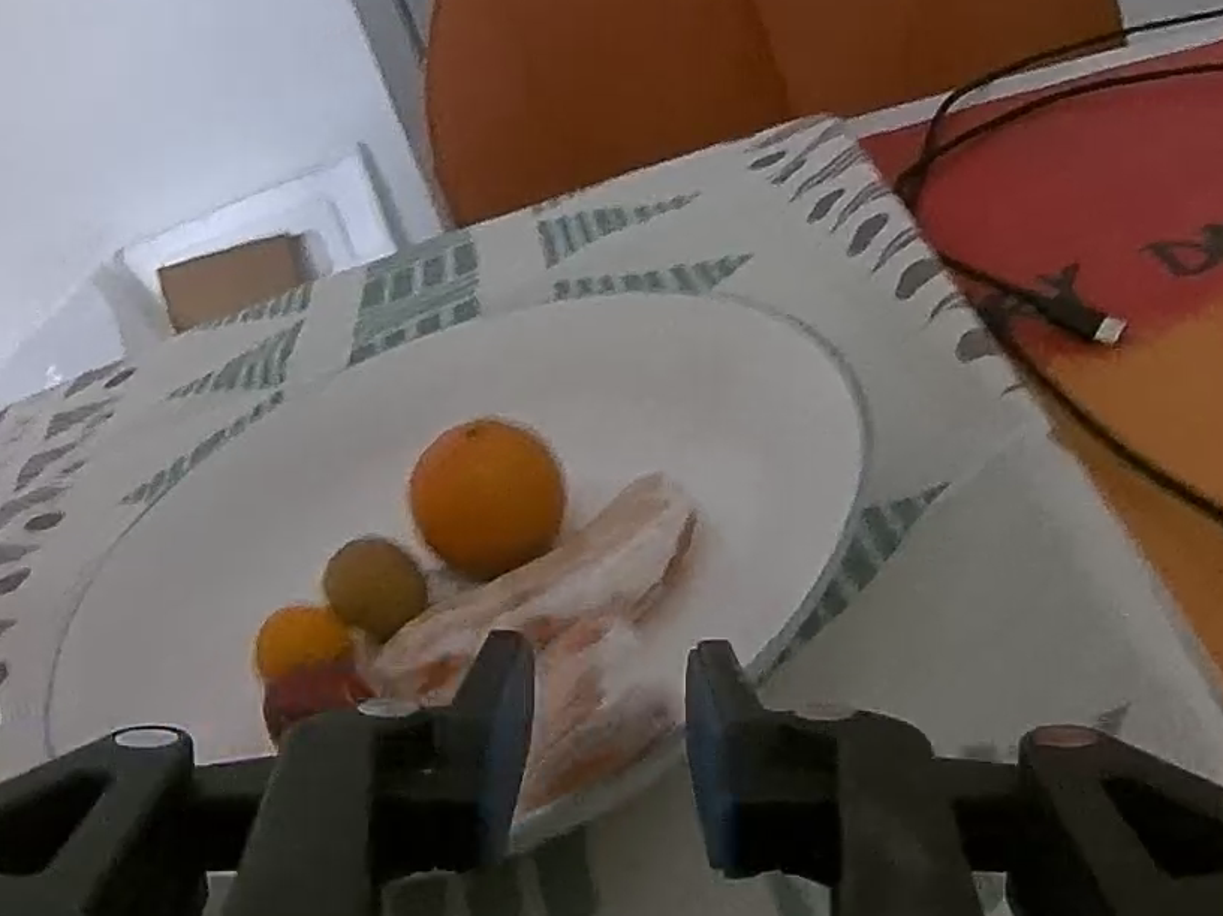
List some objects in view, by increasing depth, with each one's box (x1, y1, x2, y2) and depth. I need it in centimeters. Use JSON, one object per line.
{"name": "orange fruit", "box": [254, 605, 355, 681], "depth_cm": 25.5}
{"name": "brown round fruit", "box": [322, 537, 430, 644], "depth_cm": 26.6}
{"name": "orange fruit", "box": [409, 419, 566, 581], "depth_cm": 27.2}
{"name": "white plate", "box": [46, 295, 867, 847], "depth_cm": 27.7}
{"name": "brown cardboard box", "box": [157, 235, 311, 331], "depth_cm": 174.7}

